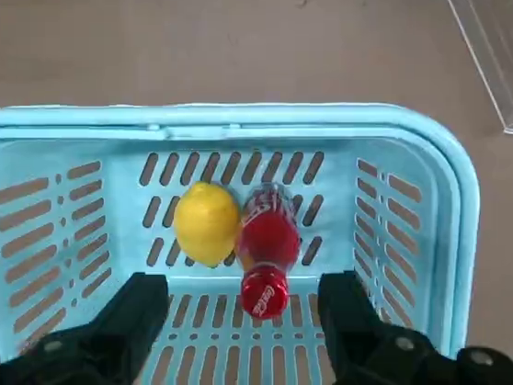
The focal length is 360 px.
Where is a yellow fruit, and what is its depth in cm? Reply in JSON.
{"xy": [208, 222], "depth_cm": 33.1}
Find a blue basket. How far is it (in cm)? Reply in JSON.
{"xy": [450, 175], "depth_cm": 19.7}
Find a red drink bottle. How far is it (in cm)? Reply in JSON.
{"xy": [267, 242], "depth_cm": 24.9}
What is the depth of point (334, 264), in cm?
39.5
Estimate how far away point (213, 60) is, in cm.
35.7
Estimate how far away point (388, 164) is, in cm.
27.6
